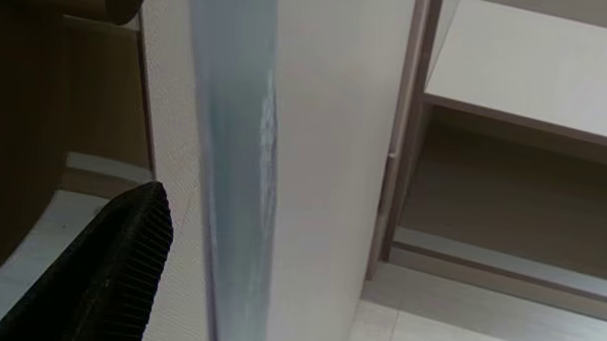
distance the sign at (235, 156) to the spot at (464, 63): 3.3 ft.
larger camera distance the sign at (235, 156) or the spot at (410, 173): The spot at (410, 173).
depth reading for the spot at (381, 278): 4.3 ft.
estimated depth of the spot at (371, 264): 4.2 ft.
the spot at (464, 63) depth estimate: 4.0 ft.
